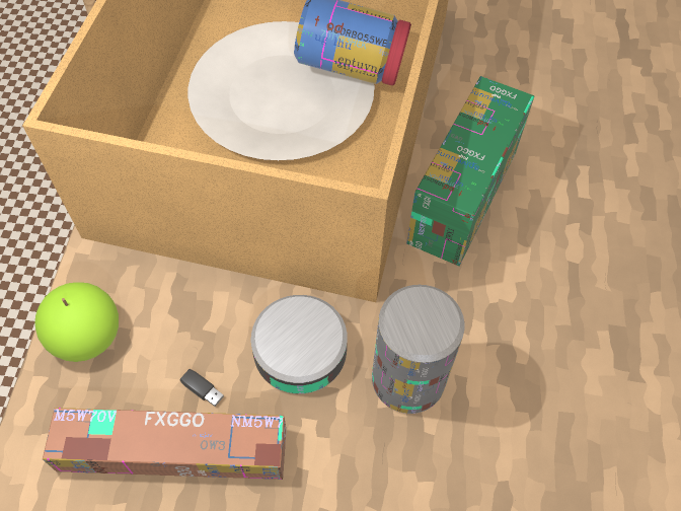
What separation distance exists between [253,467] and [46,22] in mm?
1823

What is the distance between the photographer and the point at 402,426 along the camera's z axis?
664mm

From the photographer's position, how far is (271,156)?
79.3 centimetres

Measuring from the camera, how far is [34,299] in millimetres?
1641

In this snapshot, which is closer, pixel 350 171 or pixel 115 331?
pixel 115 331

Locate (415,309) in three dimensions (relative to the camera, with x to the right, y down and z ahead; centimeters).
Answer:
(5.8, 4.2, 58.6)

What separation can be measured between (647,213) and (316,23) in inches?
15.42

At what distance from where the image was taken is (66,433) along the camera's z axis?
2.030 feet

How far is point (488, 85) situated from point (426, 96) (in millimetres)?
120

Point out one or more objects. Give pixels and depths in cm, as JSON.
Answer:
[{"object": "jar", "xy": [351, 41], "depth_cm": 78.8}, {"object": "can", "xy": [415, 347], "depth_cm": 57.0}, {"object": "plate", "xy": [273, 96], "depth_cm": 84.9}]

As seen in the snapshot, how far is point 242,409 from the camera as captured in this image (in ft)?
2.199

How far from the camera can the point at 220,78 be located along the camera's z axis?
0.855 meters

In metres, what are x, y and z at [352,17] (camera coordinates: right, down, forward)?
(0.012, -0.246, 0.789)

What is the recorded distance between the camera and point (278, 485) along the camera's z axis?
63.7 centimetres

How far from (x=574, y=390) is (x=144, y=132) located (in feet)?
1.683

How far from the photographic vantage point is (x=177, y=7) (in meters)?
0.856

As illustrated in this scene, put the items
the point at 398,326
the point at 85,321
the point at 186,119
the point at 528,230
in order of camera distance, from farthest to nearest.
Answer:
the point at 186,119
the point at 528,230
the point at 85,321
the point at 398,326

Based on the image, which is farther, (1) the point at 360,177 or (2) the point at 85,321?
(1) the point at 360,177
